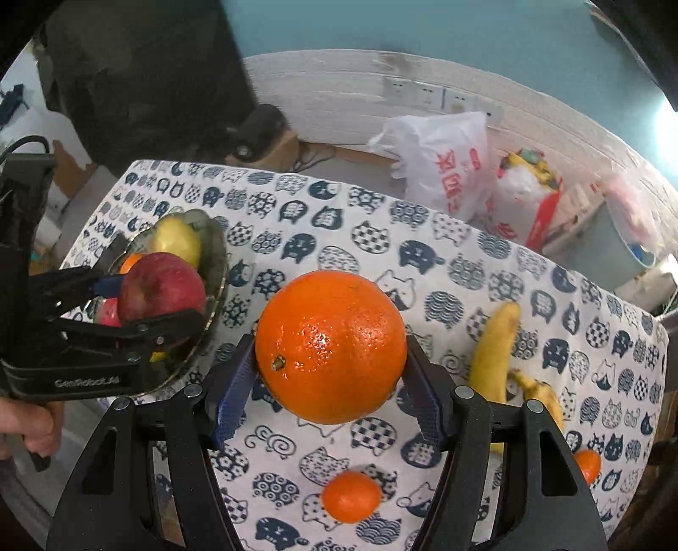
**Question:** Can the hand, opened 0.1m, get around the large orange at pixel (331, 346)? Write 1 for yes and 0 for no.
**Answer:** 1

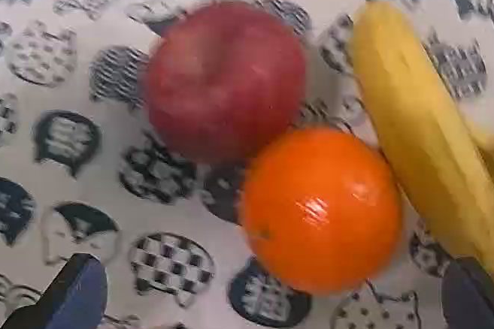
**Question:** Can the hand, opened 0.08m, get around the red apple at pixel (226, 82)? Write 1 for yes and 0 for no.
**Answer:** 1

